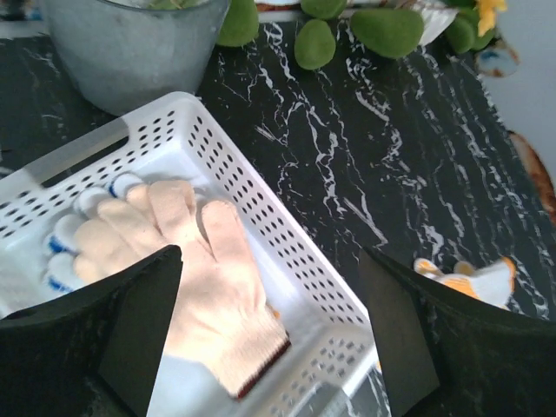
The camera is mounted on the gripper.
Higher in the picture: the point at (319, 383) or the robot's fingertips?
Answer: the robot's fingertips
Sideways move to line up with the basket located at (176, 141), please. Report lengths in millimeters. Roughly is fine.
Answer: left: 100mm
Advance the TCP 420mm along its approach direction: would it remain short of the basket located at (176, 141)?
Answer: no
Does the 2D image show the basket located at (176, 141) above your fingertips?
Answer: yes
